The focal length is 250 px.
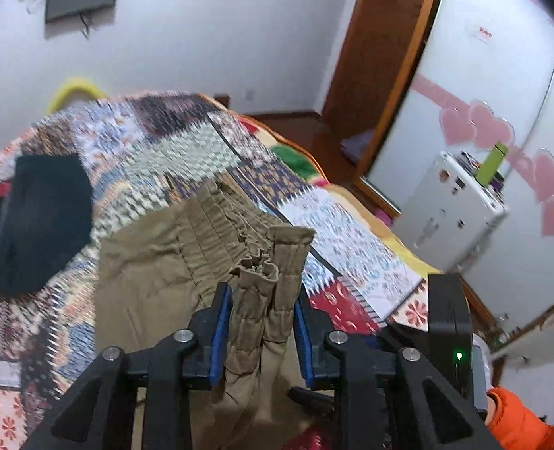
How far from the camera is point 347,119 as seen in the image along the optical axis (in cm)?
210.1

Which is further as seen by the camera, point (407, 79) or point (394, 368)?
point (407, 79)

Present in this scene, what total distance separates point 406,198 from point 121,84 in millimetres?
1839

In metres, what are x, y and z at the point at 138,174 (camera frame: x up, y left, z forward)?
(0.097, 0.260, 0.402)

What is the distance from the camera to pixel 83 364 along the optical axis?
146 mm

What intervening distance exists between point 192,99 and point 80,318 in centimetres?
70.0

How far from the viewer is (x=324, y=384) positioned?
0.07 m

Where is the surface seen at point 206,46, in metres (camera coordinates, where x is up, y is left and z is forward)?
(1.172, 0.442, 1.233)

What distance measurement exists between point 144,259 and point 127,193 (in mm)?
155

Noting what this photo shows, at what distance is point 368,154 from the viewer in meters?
1.39

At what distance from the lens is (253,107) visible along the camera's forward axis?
6.198 ft

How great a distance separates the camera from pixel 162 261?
0.26 m

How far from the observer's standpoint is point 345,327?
290mm

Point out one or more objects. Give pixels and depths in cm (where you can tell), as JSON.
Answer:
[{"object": "gathered elastic waistband", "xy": [261, 291]}, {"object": "dark folded garment", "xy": [39, 220]}, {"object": "white appliance", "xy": [456, 208], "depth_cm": 75.4}]

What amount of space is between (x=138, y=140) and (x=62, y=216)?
313 mm

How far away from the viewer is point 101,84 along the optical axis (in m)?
0.96

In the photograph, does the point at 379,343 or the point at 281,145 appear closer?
the point at 379,343

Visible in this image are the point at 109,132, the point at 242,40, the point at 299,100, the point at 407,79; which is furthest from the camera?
the point at 299,100
